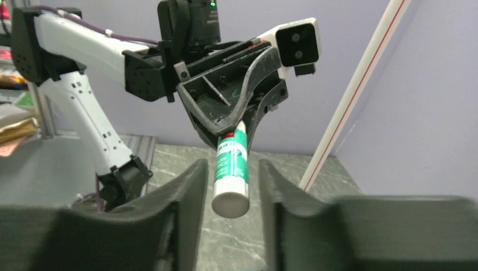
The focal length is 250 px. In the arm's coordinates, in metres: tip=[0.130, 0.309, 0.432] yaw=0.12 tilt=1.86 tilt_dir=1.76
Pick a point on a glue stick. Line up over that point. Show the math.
Glue stick: pixel (231, 178)
Spot straight below the gripper: (234, 165)
Error right in the image ~ -0.003 m
Error up in the image ~ -0.021 m
Image right, in the arm's axes = (cos(yaw), sin(yaw)) = (cos(0.12), sin(0.12)) = (0.993, 0.120)
Image up, in the arm's axes = (-sin(yaw), cos(yaw)) = (-0.120, 0.993)
Move = error right * image right + error up * image up = -0.003 * (0.993, 0.120) + (-0.021) * (-0.120, 0.993) = (0.000, -0.021) m
New position = tip + move = (0.130, 0.309) + (0.000, -0.021) = (0.130, 0.288) m
Length of the move = sqrt(0.000**2 + (-0.021)**2) = 0.021 m
Lined up before moving (within 0.02 m)? 0.021 >= 0.02, so no
